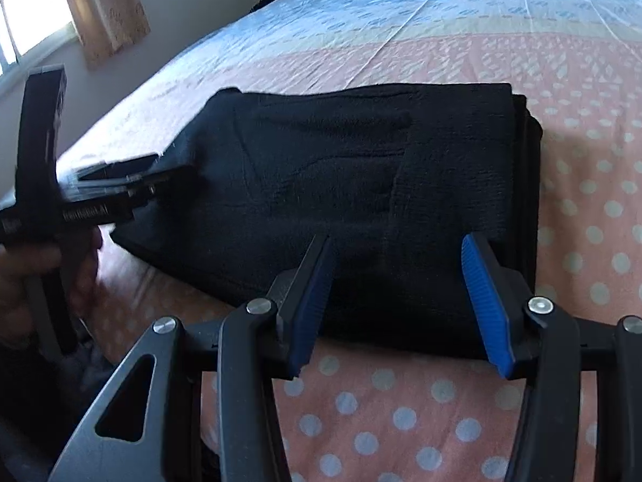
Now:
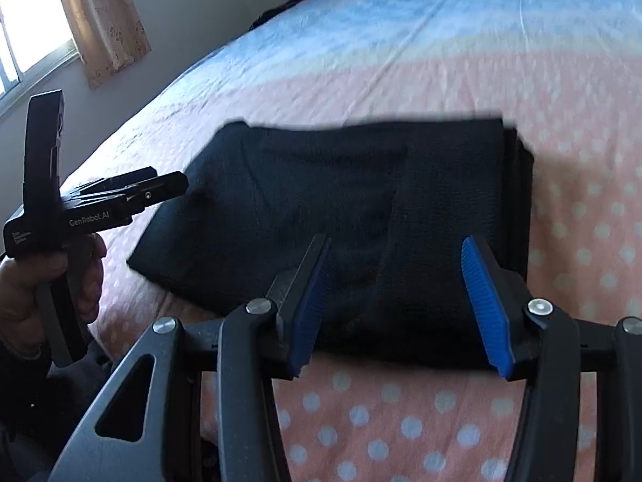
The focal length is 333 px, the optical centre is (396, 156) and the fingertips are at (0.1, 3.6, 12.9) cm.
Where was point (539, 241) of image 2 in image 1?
[548, 218]
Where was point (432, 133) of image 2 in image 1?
[437, 102]
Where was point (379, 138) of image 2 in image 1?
[381, 106]
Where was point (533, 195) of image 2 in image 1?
[542, 172]
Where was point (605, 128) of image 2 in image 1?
[613, 108]
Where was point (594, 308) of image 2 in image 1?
[607, 289]
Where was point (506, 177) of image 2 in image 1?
[514, 146]
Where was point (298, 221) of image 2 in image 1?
[291, 195]
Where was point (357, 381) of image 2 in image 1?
[346, 366]
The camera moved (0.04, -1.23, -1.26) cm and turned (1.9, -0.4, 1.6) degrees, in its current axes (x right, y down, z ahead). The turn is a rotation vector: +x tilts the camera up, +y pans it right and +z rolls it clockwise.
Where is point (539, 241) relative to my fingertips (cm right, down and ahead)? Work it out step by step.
Same point in image 1: (548, 218)
Lens distortion: too large to triangulate
Depth ≈ 16.0 cm
Right of the camera ≈ 7.5 cm
Down from the camera ≈ 4.5 cm
Offset = (right, down, depth) − fingertips = (7.5, 4.5, 16.0) − (0.1, 3.6, 12.9) = (7.4, 0.9, 3.1) cm
Would the fingertips close on that exact spot? no
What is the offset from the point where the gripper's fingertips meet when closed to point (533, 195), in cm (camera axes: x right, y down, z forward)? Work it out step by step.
Same point in image 1: (542, 172)
Lens distortion: too large to triangulate
Depth ≈ 18.5 cm
Right of the camera ≈ 8.1 cm
Down from the camera ≈ 2.3 cm
Offset = (right, down, depth) − fingertips = (8.1, 2.3, 18.5) − (0.1, 3.6, 12.9) = (8.0, -1.3, 5.6) cm
Would the fingertips close on that exact spot? no
